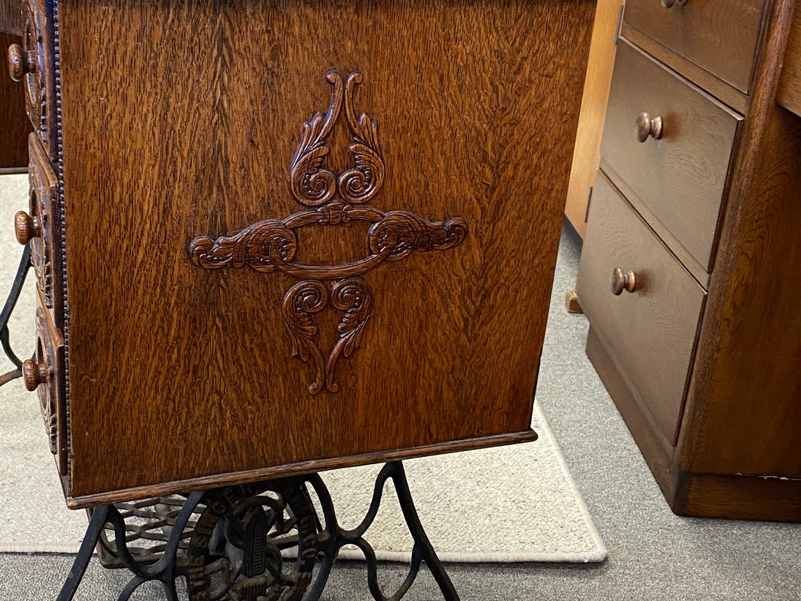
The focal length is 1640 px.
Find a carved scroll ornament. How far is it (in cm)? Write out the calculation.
Location: (331, 212)
Endpoints: (311, 390), (359, 73)
Span in the image = sqrt((359 - 311)^2 + (390 - 73)^2) = 321 px
True span: about 24.3 cm
Depth = focal length * true span / span in the image = 1640 * 24.3 / 321 = 124.1 cm
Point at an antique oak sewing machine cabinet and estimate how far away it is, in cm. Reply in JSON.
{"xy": [276, 148], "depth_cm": 121.1}
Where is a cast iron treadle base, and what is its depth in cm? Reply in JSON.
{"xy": [232, 589], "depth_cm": 145.6}
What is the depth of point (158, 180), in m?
1.193
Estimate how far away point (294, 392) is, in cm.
129.9
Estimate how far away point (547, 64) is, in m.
1.251
